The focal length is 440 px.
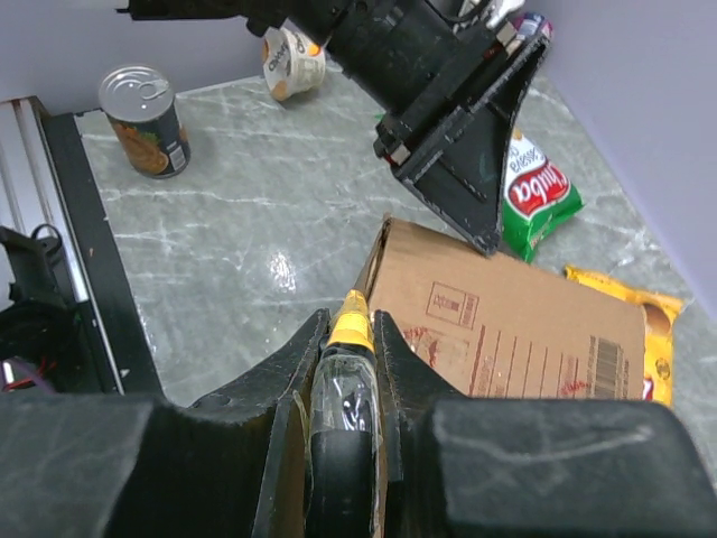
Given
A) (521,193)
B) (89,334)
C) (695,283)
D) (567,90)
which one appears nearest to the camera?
(89,334)

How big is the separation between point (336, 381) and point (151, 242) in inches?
19.13

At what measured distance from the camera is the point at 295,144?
596 mm

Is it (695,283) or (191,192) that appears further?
(695,283)

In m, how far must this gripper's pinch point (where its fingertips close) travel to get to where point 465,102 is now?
0.150

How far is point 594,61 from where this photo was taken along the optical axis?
66.4cm

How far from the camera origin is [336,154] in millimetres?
604

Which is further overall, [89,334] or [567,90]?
[567,90]

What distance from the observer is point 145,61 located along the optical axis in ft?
1.809

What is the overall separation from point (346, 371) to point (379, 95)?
0.197 m

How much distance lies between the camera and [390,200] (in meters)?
0.594

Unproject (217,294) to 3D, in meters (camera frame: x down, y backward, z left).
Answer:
(0.032, -0.505, 0.171)

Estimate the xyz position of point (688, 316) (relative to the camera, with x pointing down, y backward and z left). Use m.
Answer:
(0.072, -0.624, -0.461)

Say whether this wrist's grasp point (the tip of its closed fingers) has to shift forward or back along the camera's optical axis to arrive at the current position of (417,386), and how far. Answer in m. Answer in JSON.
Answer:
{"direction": "back", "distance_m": 0.065}

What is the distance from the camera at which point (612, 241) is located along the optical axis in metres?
0.645

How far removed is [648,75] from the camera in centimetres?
60.1

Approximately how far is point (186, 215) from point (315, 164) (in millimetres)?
178

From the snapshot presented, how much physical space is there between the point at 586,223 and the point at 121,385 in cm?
63.9

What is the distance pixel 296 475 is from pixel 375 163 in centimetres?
56.5

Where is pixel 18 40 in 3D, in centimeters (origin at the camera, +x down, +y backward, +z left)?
(-24.6, -47.7, 38.0)

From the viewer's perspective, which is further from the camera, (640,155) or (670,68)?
(640,155)

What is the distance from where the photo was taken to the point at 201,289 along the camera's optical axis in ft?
1.649

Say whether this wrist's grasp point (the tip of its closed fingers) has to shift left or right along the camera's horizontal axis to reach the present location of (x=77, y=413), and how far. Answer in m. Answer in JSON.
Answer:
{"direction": "left", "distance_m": 0.017}

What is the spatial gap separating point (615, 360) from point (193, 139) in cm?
53.2

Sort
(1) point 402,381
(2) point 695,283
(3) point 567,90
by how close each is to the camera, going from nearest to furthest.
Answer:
(1) point 402,381 < (2) point 695,283 < (3) point 567,90

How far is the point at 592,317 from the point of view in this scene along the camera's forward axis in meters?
0.284

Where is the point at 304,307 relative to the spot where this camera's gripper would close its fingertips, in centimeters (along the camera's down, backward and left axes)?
(3.0, -37.0, 6.9)
